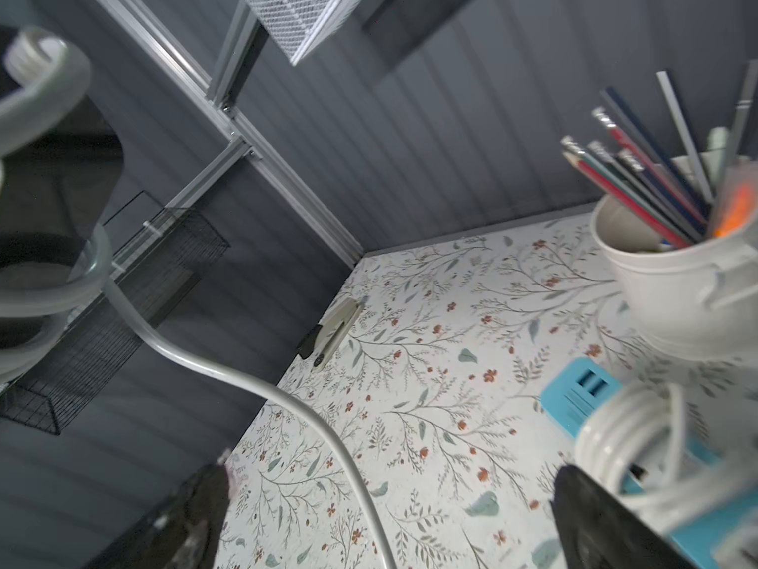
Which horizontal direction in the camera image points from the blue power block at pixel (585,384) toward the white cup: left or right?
right
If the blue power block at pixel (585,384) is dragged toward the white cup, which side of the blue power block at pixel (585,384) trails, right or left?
left
